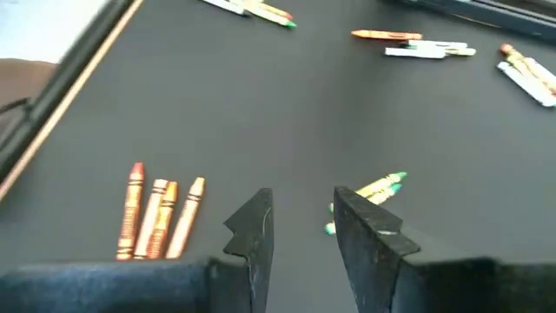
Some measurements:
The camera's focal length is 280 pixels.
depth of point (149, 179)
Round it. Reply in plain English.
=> 27 cm from the camera.
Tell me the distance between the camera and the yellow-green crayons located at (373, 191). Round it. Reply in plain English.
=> Approximately 28 cm.
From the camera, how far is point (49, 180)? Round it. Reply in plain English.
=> Maybe 26 cm.
